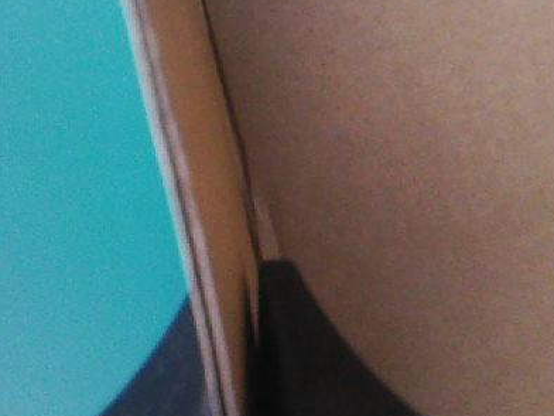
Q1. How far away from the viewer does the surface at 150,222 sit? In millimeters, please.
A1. About 382 millimeters

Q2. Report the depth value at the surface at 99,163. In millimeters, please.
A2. About 388 millimeters

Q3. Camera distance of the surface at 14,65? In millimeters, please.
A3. About 402 millimeters

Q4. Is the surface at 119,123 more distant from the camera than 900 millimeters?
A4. No

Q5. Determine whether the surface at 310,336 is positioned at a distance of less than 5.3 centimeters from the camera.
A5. No

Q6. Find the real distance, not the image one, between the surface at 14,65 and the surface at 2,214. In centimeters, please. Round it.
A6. About 12 centimeters

